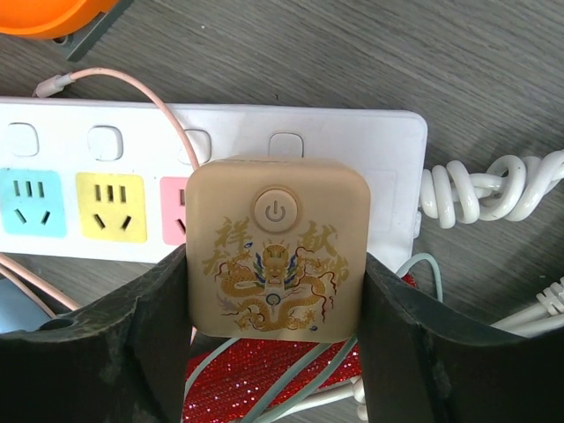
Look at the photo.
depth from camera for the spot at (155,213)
The z-distance from the camera to the spot at (155,213) is 0.184m.

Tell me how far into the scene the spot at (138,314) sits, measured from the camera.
The distance from the camera to the spot at (138,314) is 0.082m.

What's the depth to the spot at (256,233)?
The spot at (256,233) appears at a camera distance of 0.115m.

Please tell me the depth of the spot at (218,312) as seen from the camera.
From the lens, the spot at (218,312) is about 0.119m away.

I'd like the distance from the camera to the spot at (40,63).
The photo places the spot at (40,63) at a depth of 0.200m.

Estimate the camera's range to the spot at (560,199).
Measured from the camera, the spot at (560,199) is 0.194m away.

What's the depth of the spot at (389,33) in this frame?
From the look of it, the spot at (389,33) is 0.181m from the camera.

